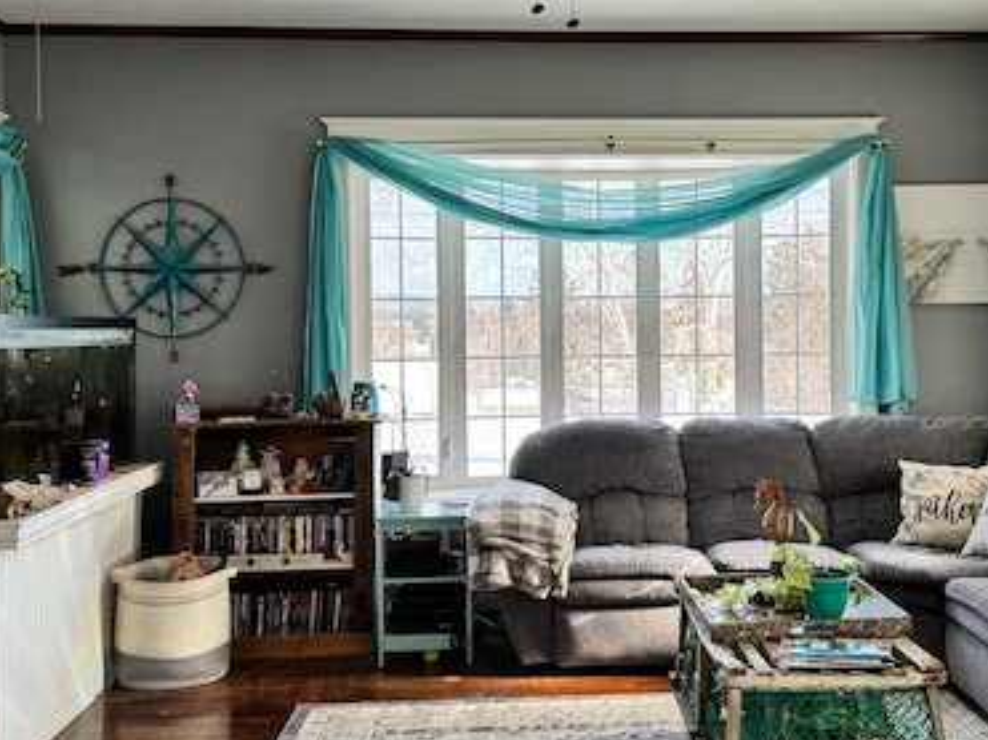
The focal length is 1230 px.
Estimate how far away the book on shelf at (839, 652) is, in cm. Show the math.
Edge pixels: (769, 654), (895, 654)
Real size ≈ 32.8 cm
Size in pixels = 895 - 769 = 126 px
Depth = focal length · real size / size in pixels = 1230 · 32.8 / 126 = 320.2 cm
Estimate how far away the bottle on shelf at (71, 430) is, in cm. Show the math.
Edge pixels: (74, 378), (68, 481)
Real size ≈ 38.9 cm
Size in pixels = √((74 - 68)² + (481 - 378)²) = 103 px
Depth = focal length · real size / size in pixels = 1230 · 38.9 / 103 = 464.5 cm
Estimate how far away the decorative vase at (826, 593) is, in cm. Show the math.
Edge pixels: (804, 595), (852, 595)
Real size ≈ 13.5 cm
Size in pixels = 852 - 804 = 48 px
Depth = focal length · real size / size in pixels = 1230 · 13.5 / 48 = 345.9 cm
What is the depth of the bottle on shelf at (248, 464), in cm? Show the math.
Edge pixels: (239, 440), (254, 495)
Real size ≈ 23.8 cm
Size in pixels = √((254 - 239)² + (495 - 440)²) = 57 px
Depth = focal length · real size / size in pixels = 1230 · 23.8 / 57 = 513.6 cm
